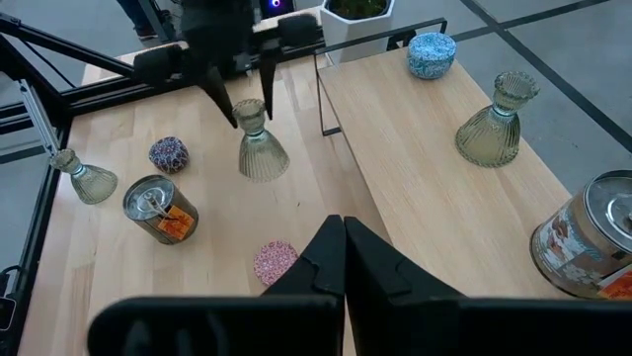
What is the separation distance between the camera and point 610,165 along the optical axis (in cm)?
141.0

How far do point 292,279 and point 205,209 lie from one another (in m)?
0.507

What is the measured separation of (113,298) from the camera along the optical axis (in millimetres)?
469

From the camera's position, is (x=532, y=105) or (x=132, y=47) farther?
(x=132, y=47)

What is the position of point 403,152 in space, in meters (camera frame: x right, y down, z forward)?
(0.107, -0.029, 0.382)

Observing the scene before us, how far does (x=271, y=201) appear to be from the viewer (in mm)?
533

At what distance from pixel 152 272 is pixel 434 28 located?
0.560 metres

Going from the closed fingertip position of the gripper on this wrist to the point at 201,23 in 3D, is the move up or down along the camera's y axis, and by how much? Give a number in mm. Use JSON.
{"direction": "up", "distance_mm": 144}

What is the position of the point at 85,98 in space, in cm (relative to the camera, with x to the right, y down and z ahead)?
(-51.2, -17.6, 71.0)

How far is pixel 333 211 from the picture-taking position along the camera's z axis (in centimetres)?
51.2

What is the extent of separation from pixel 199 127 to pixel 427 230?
0.495 meters

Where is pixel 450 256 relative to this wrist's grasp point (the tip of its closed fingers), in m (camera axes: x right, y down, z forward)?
(0.122, 0.059, 0.200)

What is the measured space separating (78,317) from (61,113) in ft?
1.494

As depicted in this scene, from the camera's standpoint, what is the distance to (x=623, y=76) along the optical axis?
1.689 m

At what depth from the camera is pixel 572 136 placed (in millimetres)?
1515

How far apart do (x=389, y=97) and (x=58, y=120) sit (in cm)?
69.1

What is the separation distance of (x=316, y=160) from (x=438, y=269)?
313 millimetres

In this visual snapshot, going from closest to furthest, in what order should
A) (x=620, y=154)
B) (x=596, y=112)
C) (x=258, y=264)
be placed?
(x=258, y=264)
(x=620, y=154)
(x=596, y=112)

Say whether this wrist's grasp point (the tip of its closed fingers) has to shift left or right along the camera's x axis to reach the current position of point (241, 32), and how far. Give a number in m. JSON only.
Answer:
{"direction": "left", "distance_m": 0.072}

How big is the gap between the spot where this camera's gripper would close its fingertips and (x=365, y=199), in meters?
0.415

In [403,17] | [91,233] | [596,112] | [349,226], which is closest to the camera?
[349,226]

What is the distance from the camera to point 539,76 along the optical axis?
1748 millimetres

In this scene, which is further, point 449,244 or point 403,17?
point 403,17

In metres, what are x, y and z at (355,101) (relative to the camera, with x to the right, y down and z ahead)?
(0.057, -0.103, 0.436)

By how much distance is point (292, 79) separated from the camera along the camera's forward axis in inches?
27.36

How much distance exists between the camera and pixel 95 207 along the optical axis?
564mm

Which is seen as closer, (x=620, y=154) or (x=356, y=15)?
(x=356, y=15)
